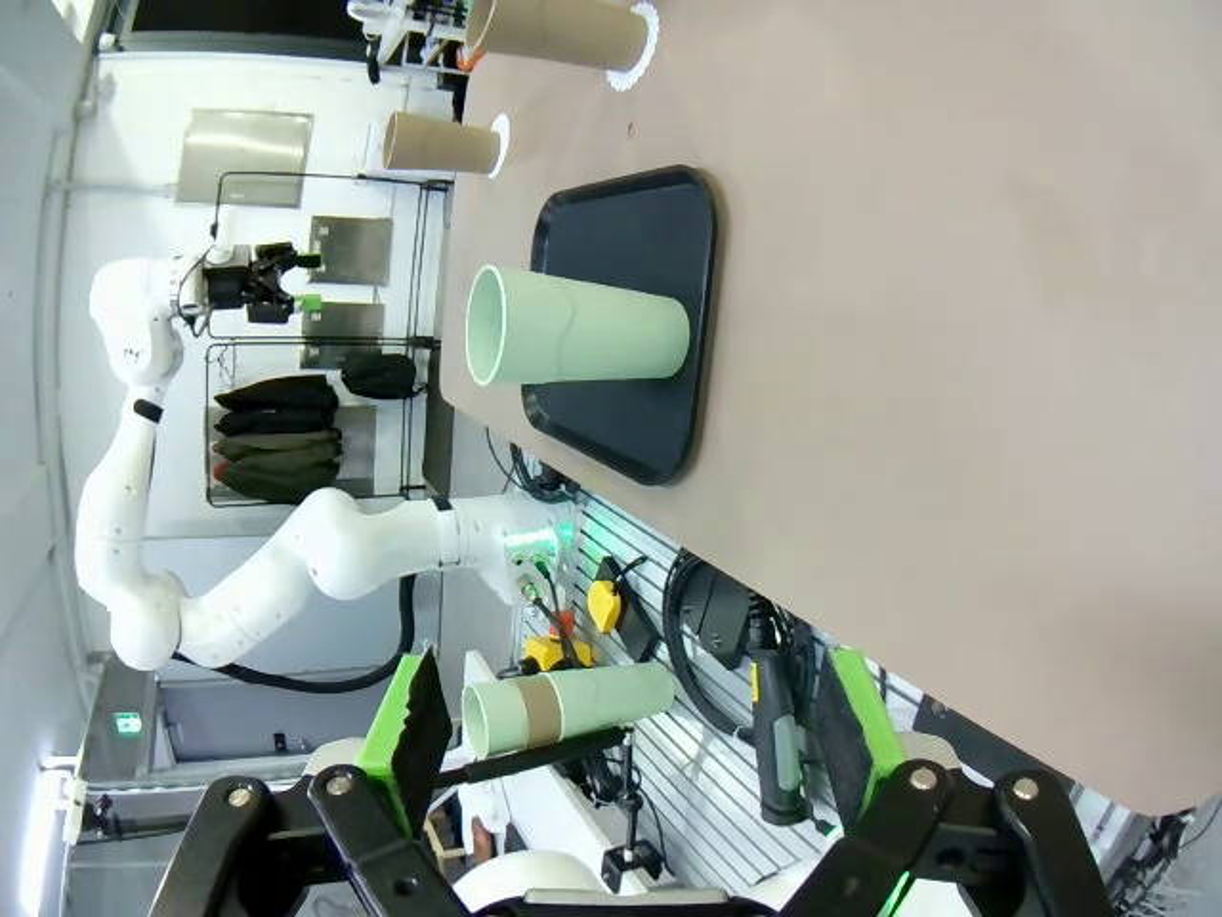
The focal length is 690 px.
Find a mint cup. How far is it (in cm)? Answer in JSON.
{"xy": [575, 329], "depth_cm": 47.4}
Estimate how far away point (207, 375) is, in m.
3.737
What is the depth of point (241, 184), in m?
3.493
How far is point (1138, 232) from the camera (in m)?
0.231
